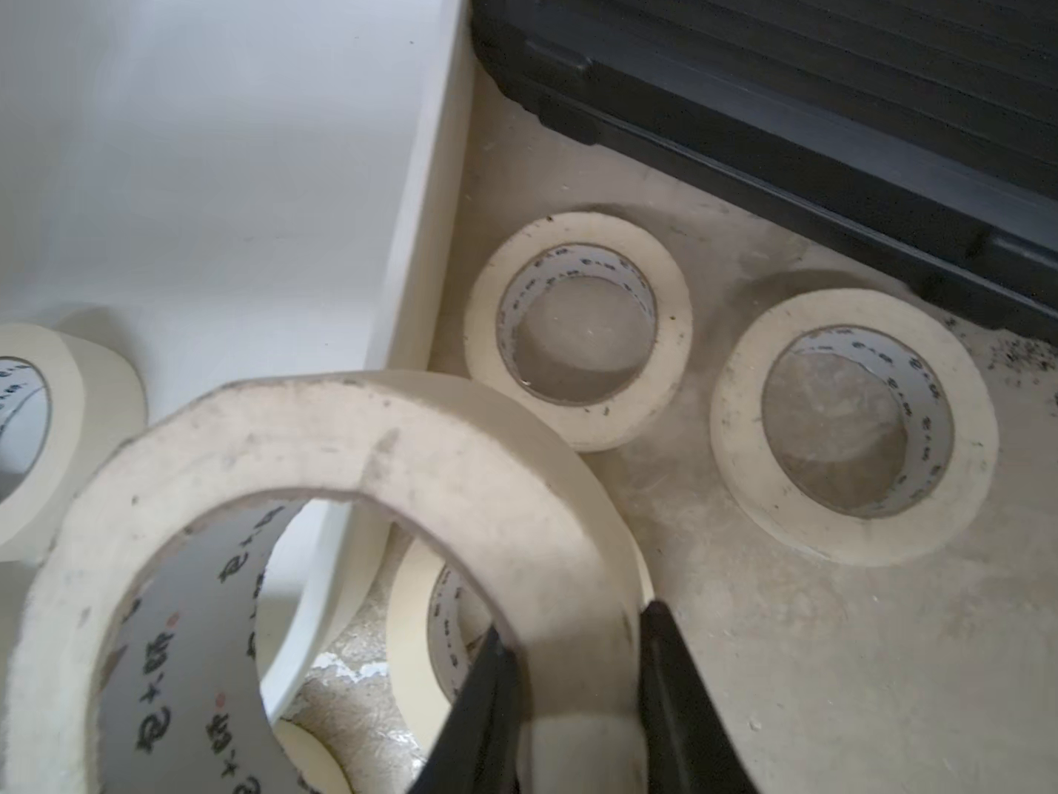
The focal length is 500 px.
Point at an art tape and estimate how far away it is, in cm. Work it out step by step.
Position in the image: (563, 246)
Endpoints: (491, 257), (677, 387)
Apparent size = sqrt((677 - 491)**2 + (387 - 257)**2) = 227 px
Physical size ~ 11.3 cm
Depth = focal length * physical size / apparent size = 500 * 11.3 / 227 = 24.9 cm
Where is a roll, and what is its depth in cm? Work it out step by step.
Position in the image: (850, 323)
Endpoints: (808, 552), (904, 303)
Apparent size = sqrt((904 - 808)**2 + (552 - 303)**2) = 267 px
Physical size ~ 11.7 cm
Depth = focal length * physical size / apparent size = 500 * 11.7 / 267 = 21.9 cm
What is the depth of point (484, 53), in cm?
28.7
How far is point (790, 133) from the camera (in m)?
0.23
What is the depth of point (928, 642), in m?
0.23
